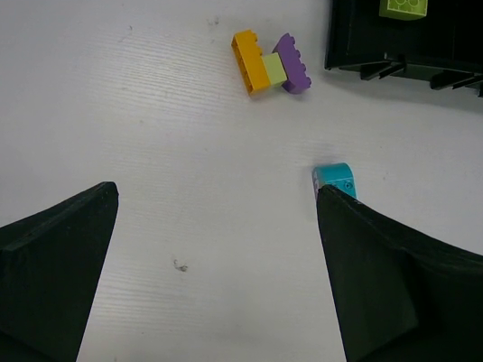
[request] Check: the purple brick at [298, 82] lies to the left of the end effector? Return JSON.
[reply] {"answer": false}
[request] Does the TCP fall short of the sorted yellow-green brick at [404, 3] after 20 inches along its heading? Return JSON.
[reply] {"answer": false}
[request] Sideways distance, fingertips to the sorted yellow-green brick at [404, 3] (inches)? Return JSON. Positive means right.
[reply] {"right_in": 8.1}
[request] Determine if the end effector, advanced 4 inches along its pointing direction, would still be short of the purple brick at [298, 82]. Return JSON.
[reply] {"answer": true}
